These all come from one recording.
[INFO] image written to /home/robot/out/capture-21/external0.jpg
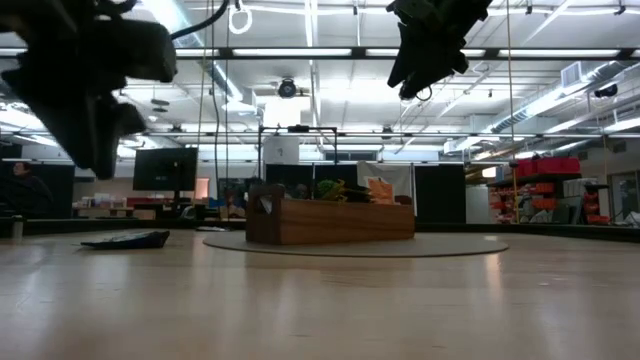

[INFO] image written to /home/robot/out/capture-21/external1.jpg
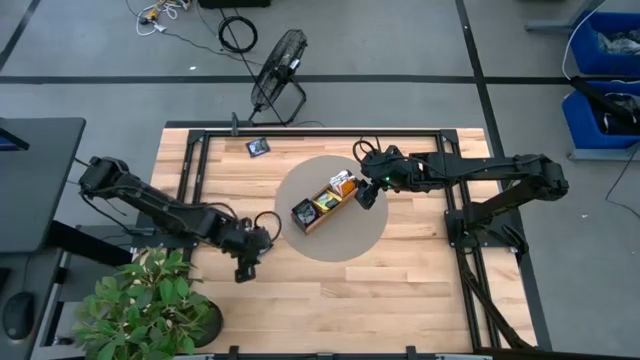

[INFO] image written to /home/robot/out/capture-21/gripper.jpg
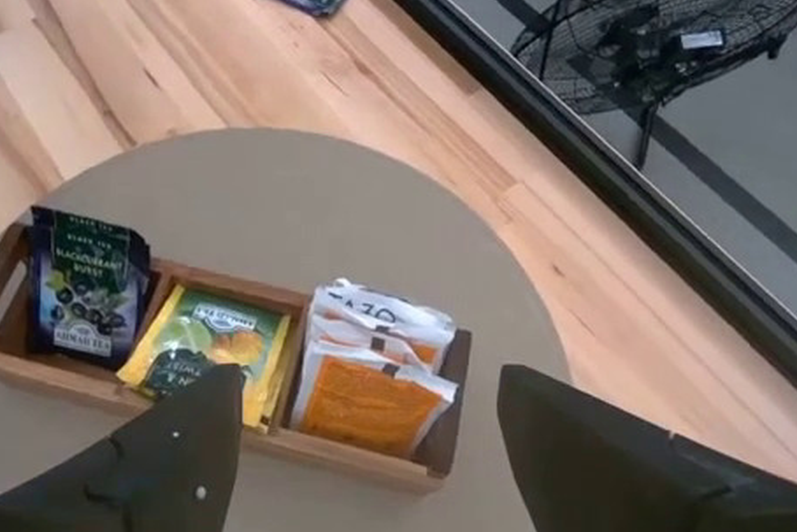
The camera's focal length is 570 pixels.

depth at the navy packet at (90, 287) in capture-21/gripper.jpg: 0.298 m
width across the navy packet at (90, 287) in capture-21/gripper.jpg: 0.063 m
